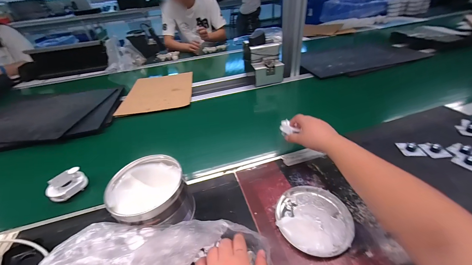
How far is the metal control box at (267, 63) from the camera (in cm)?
82.2
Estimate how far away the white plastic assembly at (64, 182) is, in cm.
45.2
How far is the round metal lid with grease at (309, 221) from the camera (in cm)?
36.0
